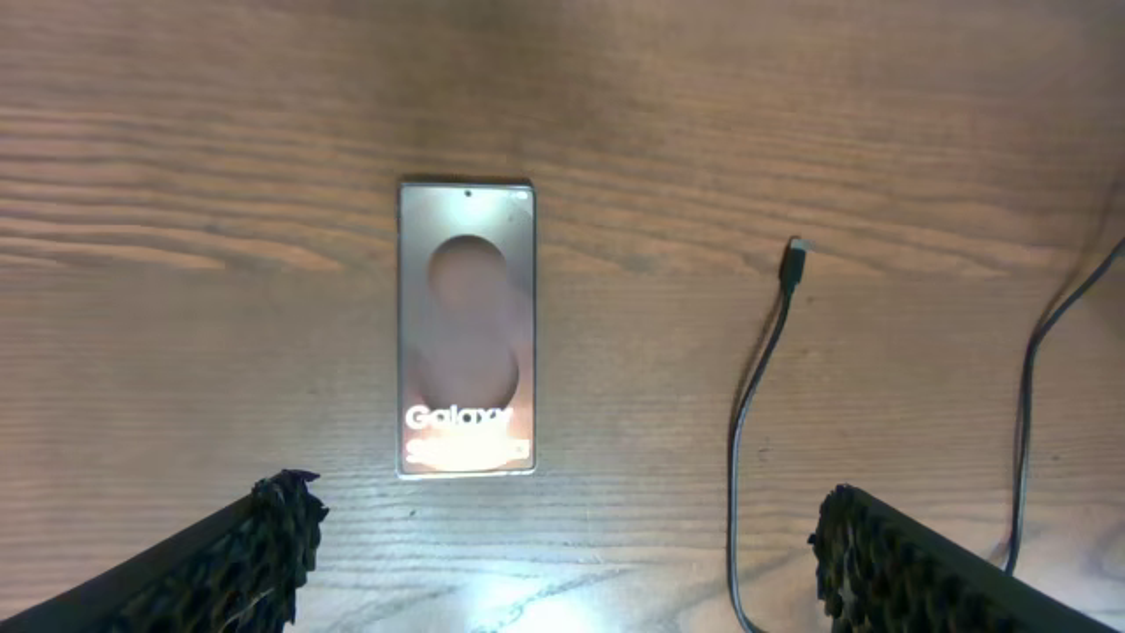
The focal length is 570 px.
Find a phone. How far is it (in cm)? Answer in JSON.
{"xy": [466, 220], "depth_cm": 31.9}
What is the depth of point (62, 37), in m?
0.292
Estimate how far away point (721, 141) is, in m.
0.360
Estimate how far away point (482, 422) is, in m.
0.321
